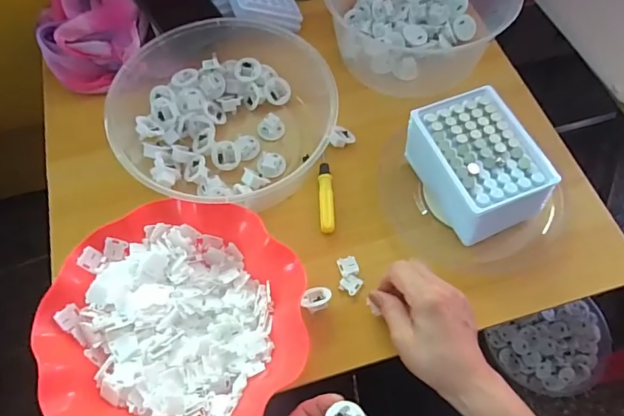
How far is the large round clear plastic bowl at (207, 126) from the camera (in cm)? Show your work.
Edge pixels: (104, 114), (339, 114)
Real span ≈ 26.4 cm
Apparent span = 339 - 104 = 235 px
Focal length ≈ 460 px
Depth = focal length * real span / apparent span = 460 * 26.4 / 235 = 51.7 cm
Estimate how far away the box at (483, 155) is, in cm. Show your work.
Edge pixels: (449, 97), (509, 228)
Real span ≈ 15.0 cm
Apparent span = sqrt((509 - 449)^2 + (228 - 97)^2) = 144 px
Depth = focal length * real span / apparent span = 460 * 15.0 / 144 = 47.9 cm
